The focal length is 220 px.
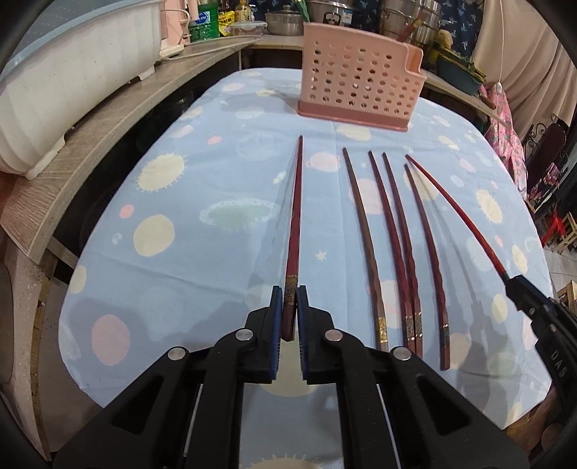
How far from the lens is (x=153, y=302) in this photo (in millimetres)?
149

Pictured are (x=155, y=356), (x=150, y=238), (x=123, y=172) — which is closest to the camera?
(x=155, y=356)

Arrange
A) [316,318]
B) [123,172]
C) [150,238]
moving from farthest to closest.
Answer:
[123,172], [150,238], [316,318]

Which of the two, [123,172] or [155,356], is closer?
[155,356]

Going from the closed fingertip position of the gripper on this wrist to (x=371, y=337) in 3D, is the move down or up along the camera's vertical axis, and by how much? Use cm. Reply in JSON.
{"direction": "down", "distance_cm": 4.2}

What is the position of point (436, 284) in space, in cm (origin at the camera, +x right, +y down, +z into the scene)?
(13.3, 4.5, 16.6)

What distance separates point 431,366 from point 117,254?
0.975 ft

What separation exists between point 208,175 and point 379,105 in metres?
0.256

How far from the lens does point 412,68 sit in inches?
9.41

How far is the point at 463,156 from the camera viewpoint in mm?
285

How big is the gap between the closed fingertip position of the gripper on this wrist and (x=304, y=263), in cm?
4.7

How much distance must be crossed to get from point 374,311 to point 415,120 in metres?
0.371

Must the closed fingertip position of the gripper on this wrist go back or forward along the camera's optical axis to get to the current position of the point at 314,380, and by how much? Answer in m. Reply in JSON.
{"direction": "back", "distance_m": 0.065}

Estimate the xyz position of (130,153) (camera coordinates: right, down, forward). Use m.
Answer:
(-0.491, -0.247, 0.522)

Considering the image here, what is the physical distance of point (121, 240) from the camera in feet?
0.575

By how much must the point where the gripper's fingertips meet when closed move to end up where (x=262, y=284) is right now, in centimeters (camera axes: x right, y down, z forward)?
(-2.0, 0.3, 3.4)

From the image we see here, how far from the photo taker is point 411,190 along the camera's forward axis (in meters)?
0.225

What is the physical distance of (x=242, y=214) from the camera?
0.197 metres

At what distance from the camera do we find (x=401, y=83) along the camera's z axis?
0.231 m

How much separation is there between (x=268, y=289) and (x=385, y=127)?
296 millimetres

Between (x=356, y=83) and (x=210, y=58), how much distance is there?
1.019ft

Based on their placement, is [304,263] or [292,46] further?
[292,46]

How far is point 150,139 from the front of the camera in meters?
0.506

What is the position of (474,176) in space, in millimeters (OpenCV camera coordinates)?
(299, -93, 257)

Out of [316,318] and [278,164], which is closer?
[316,318]

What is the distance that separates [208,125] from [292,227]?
21.0cm

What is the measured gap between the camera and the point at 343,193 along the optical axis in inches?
8.49
